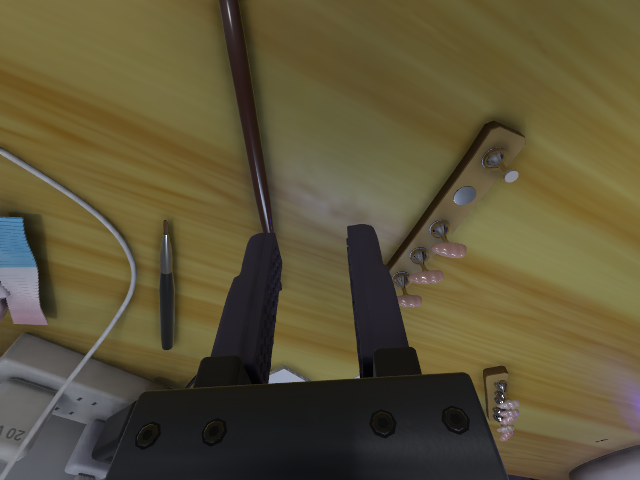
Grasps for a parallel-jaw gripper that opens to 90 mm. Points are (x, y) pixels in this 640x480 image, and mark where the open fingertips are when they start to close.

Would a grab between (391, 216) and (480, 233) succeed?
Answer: Yes

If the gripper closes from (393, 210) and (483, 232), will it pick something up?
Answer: Yes

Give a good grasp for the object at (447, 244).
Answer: [[409, 221], [462, 231]]

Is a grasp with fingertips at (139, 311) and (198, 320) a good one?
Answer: Yes

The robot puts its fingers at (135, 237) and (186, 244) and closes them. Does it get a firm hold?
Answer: No

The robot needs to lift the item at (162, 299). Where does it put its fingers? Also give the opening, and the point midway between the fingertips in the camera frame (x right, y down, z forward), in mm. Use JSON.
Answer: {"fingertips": [[145, 287], [192, 295]], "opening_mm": 32, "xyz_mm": [-107, 36, 233]}

